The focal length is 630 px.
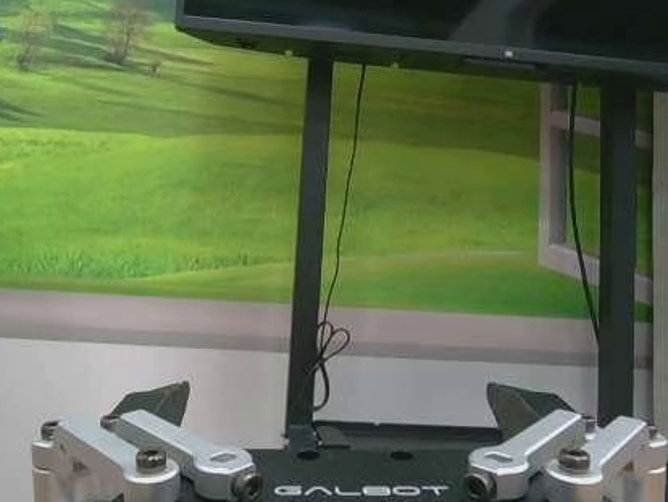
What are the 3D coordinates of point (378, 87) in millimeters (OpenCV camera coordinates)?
(81, -296, 1152)

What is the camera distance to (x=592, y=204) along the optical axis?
3.815 feet

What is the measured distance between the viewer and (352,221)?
1.125 m

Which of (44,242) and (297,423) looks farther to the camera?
(44,242)

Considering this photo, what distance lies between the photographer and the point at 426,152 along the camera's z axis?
1150 mm

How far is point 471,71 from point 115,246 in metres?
0.657

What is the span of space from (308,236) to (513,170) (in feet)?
1.413

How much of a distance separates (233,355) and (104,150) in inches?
16.71

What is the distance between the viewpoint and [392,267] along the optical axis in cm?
112.4

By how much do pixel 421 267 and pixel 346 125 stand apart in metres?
0.288

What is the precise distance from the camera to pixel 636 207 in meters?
1.174

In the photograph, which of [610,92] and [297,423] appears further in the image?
[610,92]

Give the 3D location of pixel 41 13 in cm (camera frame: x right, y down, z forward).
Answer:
(-52.4, -42.5, 110.4)

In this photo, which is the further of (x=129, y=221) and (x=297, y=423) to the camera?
(x=129, y=221)

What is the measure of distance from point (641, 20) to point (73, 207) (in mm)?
958

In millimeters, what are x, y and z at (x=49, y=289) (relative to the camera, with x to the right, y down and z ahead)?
(-487, 67, 1061)

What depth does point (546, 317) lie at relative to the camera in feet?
3.753

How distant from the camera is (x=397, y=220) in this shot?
3.717ft

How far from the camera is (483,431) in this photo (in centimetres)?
104.4

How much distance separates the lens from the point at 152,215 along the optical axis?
1.091 meters

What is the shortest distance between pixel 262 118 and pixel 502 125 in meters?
0.439
